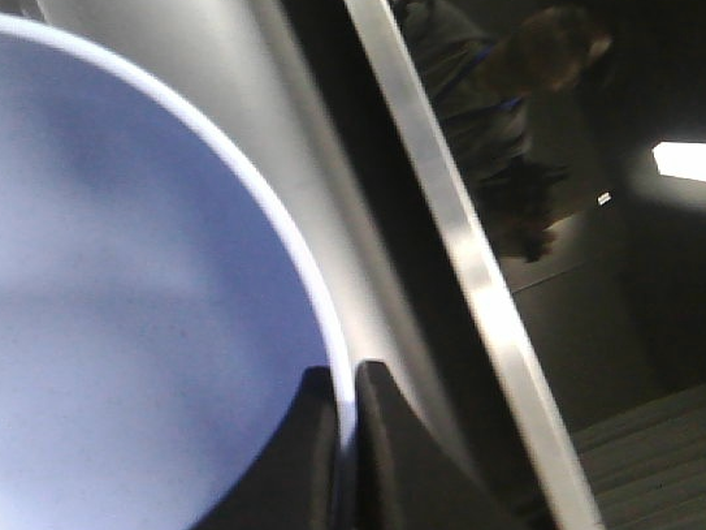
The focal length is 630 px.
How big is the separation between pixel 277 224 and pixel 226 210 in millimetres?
31

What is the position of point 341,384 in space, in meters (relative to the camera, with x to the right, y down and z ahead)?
(-0.002, 0.019, 0.102)

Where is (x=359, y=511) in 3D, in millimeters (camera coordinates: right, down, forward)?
(1, 37, 98)

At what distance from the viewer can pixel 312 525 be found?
0.225ft

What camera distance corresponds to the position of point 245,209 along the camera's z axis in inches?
5.92

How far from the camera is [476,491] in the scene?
0.076 metres

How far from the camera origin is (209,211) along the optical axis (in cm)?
15.8

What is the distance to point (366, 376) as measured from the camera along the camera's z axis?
107 millimetres

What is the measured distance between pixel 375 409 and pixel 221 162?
2.95 inches

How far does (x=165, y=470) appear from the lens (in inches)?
7.11

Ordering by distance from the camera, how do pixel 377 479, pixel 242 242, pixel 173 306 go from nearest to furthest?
pixel 377 479 → pixel 242 242 → pixel 173 306

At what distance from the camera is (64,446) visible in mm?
184

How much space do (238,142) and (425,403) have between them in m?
0.144

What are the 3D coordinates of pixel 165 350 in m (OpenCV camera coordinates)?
(-0.053, 0.024, 0.181)

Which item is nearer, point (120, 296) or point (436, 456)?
point (436, 456)

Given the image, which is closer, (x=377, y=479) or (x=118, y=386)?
(x=377, y=479)

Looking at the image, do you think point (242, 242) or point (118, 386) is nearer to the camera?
point (242, 242)

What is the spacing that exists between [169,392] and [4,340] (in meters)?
0.049

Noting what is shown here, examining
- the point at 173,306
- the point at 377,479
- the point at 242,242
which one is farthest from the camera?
the point at 173,306

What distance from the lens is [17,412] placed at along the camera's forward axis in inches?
7.22

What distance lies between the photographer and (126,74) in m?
0.126

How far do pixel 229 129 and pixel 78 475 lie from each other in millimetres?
151

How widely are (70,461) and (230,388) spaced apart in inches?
2.05
